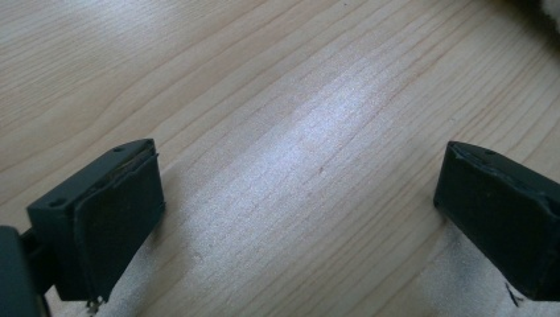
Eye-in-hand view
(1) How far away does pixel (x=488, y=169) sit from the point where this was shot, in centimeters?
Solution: 6.5 centimeters.
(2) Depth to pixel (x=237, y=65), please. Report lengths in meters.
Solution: 0.122 meters.
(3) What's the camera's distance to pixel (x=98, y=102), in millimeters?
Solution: 112 millimeters.
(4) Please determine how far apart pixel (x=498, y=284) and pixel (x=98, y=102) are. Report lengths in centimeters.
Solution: 15.8 centimeters.
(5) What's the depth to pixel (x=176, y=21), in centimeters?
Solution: 13.0 centimeters.
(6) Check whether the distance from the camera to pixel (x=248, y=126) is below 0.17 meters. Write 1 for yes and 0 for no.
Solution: 1
